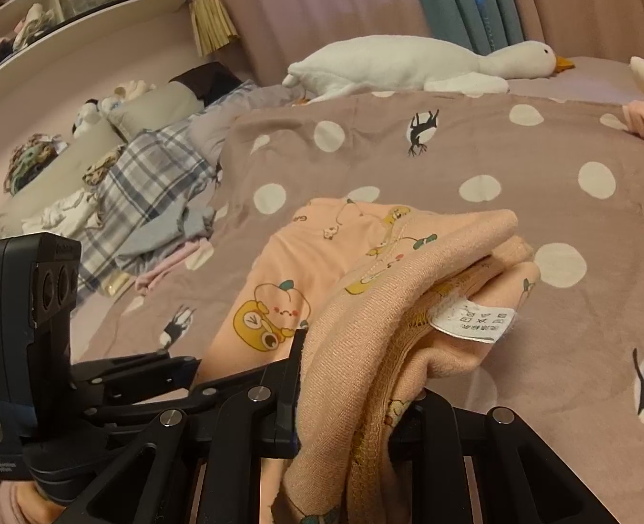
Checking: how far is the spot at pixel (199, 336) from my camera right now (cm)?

approx. 38.1 centimetres

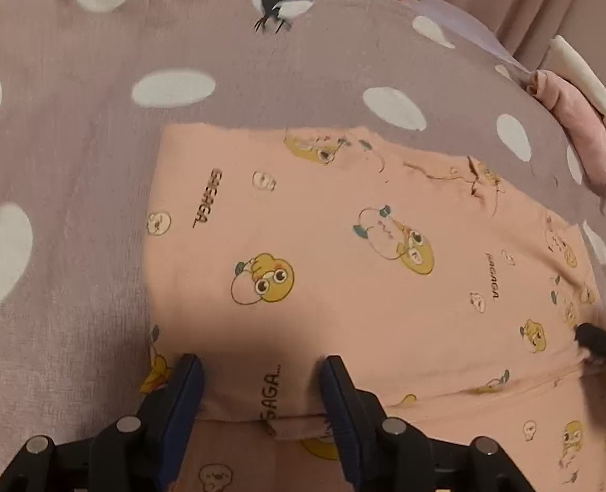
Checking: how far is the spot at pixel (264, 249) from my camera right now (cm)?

approx. 13.5 centimetres

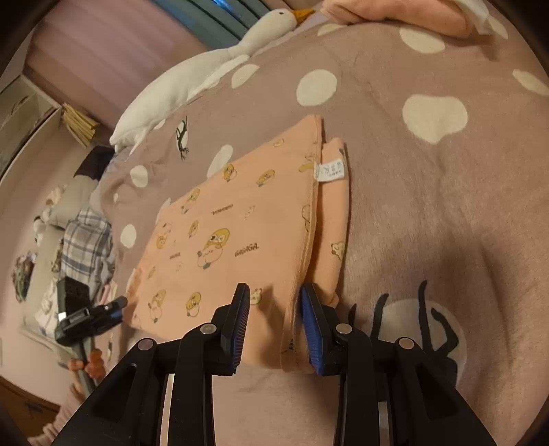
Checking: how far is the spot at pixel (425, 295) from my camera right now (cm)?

approx. 8.8 centimetres

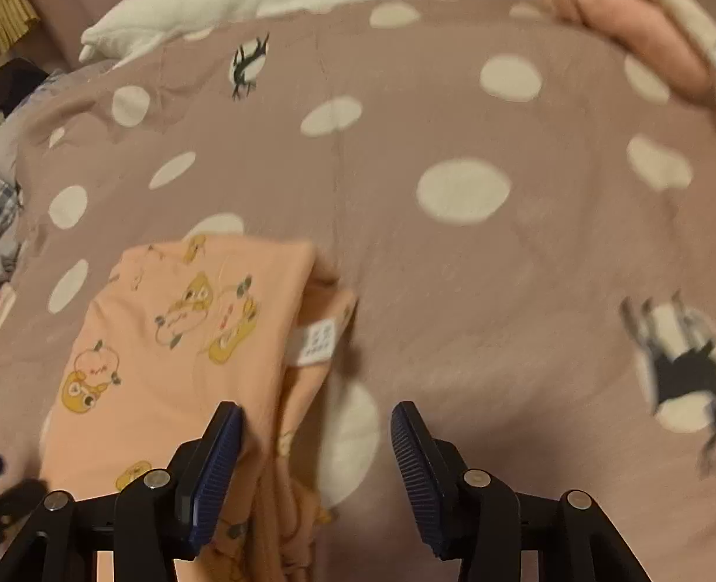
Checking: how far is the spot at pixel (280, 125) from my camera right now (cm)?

approx. 41.4 centimetres

